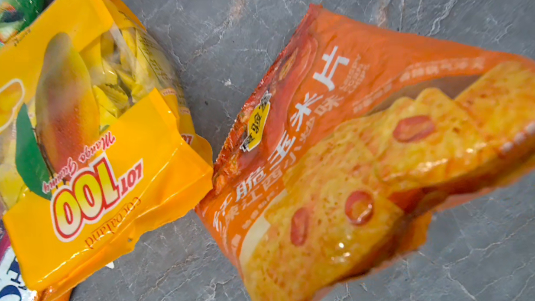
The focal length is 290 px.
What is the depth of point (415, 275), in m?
0.183
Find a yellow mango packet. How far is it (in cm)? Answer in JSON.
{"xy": [95, 158], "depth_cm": 18.2}
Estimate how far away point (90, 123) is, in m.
0.182
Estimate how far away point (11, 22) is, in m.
0.258
